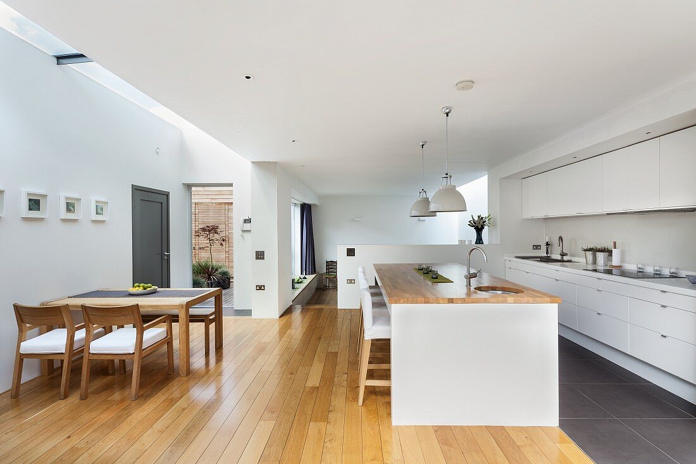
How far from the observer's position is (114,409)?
278 cm

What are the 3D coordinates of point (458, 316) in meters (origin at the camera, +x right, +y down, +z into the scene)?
(0.78, 0.59, 2.57)

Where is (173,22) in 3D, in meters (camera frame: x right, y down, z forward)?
(-0.88, -1.06, 1.84)

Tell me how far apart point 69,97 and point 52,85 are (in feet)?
0.76

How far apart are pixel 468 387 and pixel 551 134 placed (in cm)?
302

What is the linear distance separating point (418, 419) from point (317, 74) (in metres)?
2.47

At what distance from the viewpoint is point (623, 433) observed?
2395mm

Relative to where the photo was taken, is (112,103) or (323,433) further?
(112,103)

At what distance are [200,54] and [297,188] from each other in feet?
17.1

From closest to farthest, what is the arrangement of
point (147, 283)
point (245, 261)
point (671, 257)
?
point (671, 257)
point (147, 283)
point (245, 261)

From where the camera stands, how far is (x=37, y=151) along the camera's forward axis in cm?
340

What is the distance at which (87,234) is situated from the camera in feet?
13.2

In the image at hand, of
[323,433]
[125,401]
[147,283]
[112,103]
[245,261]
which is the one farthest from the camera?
[245,261]

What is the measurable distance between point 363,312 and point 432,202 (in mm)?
1205

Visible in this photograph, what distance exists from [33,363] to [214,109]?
2868mm

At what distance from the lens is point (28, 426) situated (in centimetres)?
251

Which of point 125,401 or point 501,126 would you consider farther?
point 501,126

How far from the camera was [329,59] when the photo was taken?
225 centimetres

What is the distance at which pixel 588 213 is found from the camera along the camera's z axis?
14.3ft

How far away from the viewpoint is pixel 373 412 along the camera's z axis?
8.90 feet

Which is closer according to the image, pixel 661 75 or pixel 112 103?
pixel 661 75

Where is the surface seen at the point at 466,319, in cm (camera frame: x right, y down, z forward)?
(83, 61, 257)

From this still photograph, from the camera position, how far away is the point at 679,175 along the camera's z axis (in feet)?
10.2
